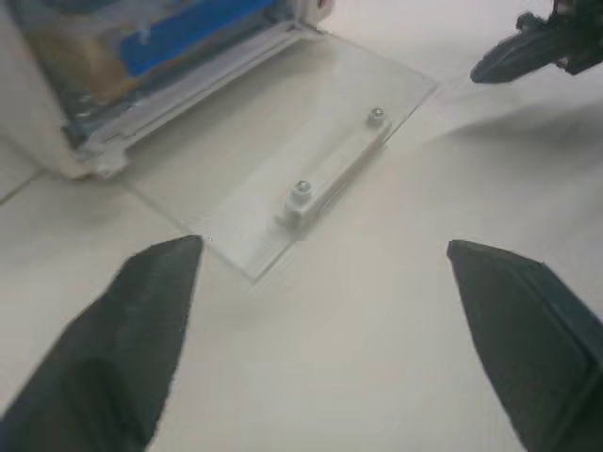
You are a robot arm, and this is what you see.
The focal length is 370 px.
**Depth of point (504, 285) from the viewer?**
Around 0.076 metres.

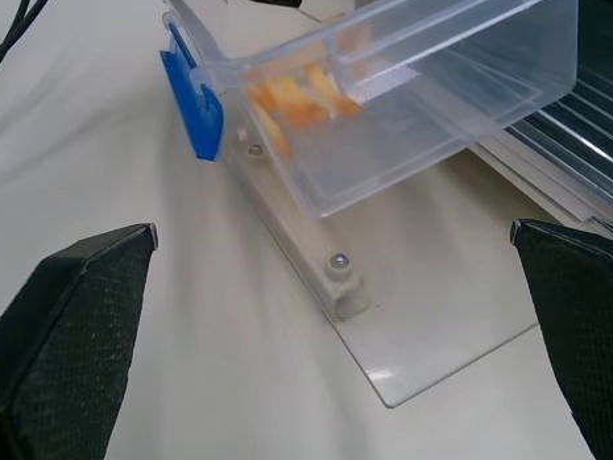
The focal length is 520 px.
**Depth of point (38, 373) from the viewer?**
Around 0.062 metres.

